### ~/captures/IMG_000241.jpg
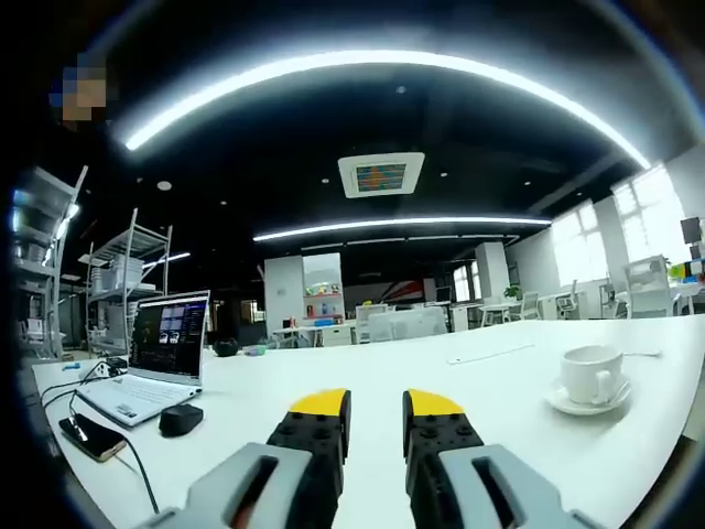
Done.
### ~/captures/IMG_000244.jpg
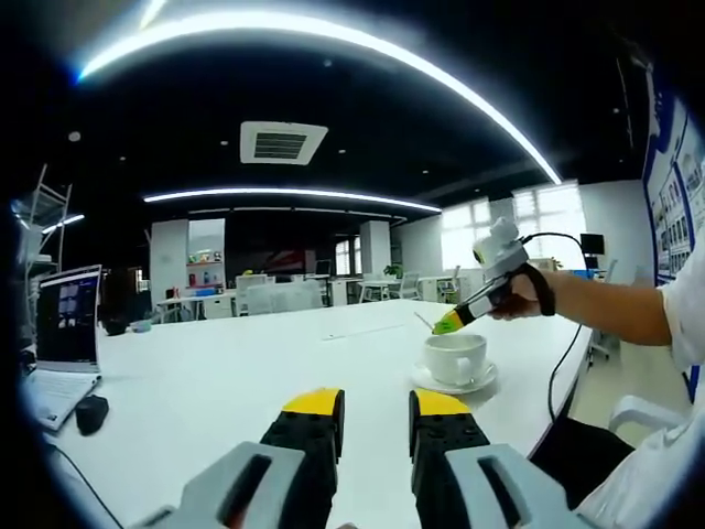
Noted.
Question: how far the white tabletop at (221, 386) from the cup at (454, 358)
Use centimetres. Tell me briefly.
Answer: 40 cm or so.

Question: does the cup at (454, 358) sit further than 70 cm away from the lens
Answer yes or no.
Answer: no

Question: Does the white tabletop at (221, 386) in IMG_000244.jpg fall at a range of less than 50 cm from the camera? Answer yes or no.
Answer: yes

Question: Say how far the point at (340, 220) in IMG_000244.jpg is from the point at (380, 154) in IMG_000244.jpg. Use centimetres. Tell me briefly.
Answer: Estimated: 337 cm.

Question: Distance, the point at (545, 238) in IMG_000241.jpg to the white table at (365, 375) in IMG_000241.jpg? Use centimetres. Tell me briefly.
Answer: 642 cm or so.

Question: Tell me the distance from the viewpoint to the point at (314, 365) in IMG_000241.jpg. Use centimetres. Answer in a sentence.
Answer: The point at (314, 365) in IMG_000241.jpg sits about 74 cm away.

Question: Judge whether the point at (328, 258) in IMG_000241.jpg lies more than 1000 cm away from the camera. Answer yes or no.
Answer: no

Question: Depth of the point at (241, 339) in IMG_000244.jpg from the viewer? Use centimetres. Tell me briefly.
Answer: About 64 cm.

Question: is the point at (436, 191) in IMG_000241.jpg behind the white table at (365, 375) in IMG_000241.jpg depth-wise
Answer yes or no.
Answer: yes

